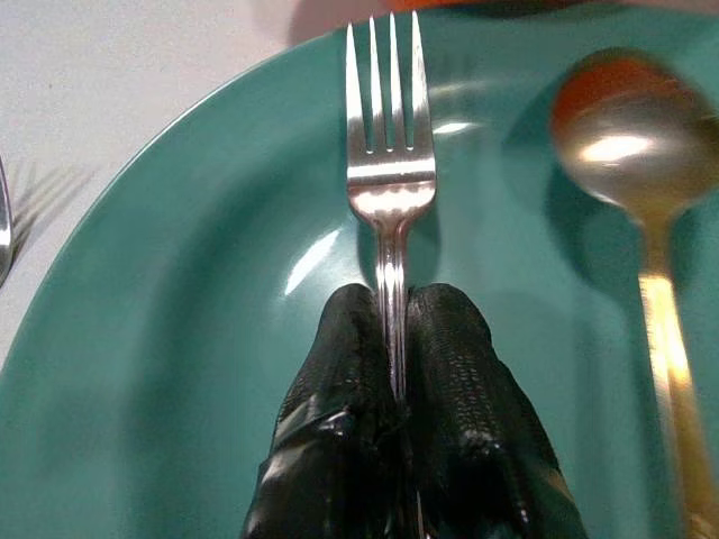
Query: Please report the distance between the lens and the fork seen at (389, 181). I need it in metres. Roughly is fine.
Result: ~0.11 metres
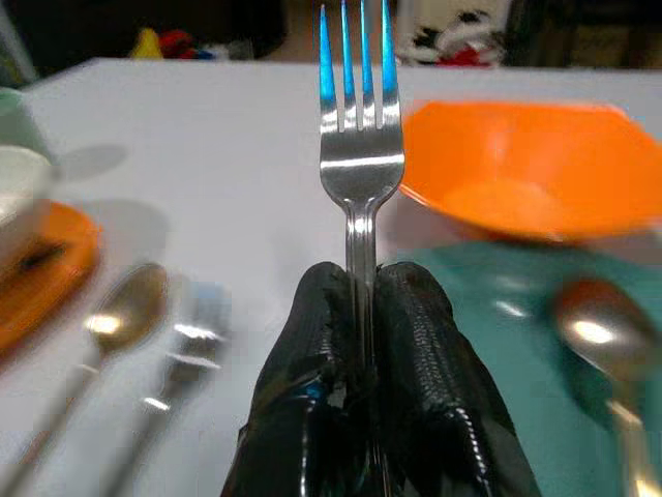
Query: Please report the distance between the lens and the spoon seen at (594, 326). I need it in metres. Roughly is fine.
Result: ~0.20 metres
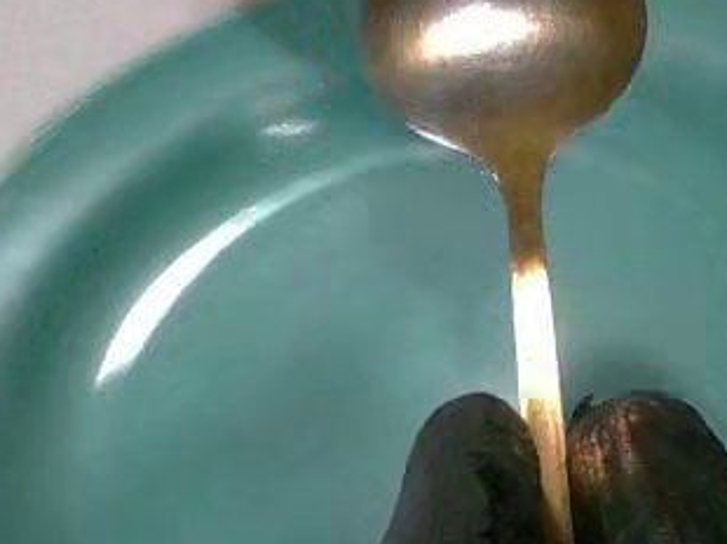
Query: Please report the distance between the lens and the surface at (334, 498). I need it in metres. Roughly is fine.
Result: ~0.18 metres
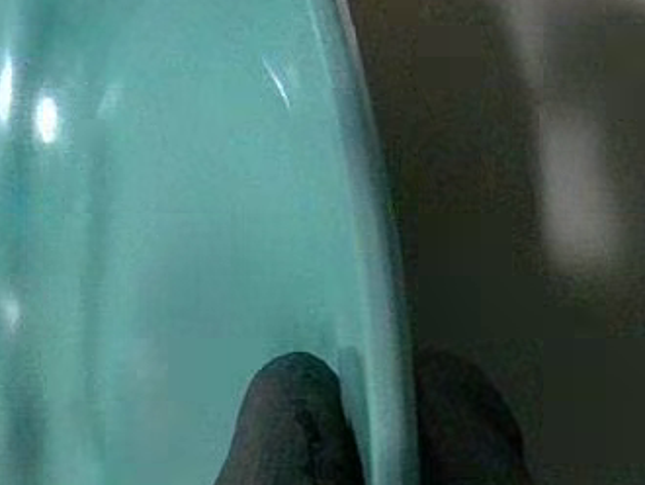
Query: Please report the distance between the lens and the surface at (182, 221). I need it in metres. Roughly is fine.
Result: ~0.15 metres
